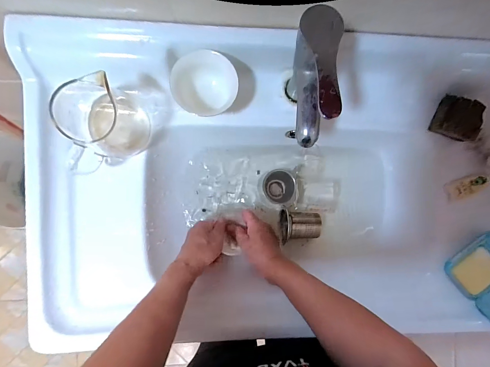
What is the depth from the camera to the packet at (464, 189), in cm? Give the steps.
Edge pixels: (446, 193), (489, 179)
Real size parallel to the image plane: about 8.0 cm
Size in the image = sqrt((489 - 446)^2 + (193 - 179)^2) = 45 px
Focal length: about 270 px
Distance = focal length * real size / size in the image = 270 * 8.0 / 45 = 48.0 cm
